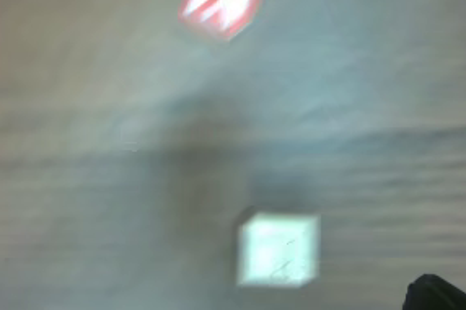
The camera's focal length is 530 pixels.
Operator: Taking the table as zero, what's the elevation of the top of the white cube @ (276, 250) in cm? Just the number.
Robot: 2.9
